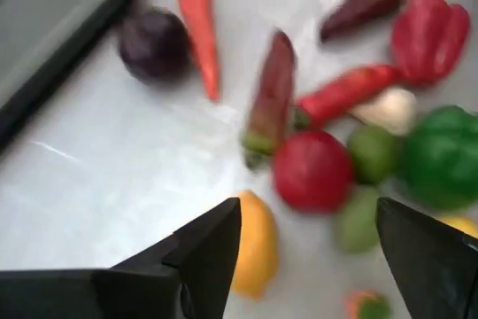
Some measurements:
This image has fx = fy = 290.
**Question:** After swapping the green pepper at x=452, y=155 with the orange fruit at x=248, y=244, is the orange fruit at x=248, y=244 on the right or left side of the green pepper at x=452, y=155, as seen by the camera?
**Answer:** right

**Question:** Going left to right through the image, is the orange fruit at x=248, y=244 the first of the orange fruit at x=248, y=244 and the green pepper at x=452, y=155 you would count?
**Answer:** yes

